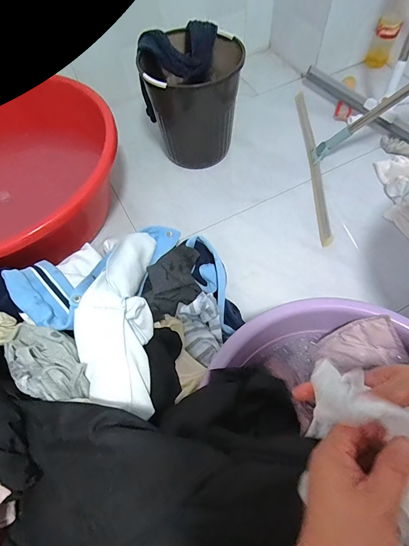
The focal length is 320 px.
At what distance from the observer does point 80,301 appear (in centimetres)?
51.7

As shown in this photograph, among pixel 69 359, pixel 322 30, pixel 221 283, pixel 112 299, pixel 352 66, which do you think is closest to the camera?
pixel 69 359

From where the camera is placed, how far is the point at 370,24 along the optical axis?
99.0 cm

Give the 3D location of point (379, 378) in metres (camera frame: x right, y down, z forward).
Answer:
(0.166, 0.100, 0.301)

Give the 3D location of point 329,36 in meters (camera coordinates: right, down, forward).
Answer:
(0.393, -0.743, 0.997)

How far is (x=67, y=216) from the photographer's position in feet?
2.142

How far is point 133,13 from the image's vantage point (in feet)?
3.011

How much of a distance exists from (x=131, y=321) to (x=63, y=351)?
0.109 metres

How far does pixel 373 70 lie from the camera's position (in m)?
1.131

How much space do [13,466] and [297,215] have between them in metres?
0.748

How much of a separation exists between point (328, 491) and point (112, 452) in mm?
231

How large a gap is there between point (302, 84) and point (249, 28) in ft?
0.848

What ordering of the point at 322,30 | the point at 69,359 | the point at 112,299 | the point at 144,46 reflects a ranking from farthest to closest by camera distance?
the point at 322,30
the point at 144,46
the point at 112,299
the point at 69,359

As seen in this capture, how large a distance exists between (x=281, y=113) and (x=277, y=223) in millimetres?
461

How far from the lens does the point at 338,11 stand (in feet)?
3.054

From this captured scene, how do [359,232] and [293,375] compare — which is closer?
[293,375]

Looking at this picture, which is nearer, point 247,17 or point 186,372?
point 186,372

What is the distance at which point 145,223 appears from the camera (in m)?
0.821

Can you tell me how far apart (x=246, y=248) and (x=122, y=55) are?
725mm

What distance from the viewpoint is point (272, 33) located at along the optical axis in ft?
3.610

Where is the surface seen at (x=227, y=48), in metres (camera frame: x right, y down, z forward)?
(0.058, -0.559, 0.787)

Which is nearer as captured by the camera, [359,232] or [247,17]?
[359,232]

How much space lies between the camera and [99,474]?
0.352m
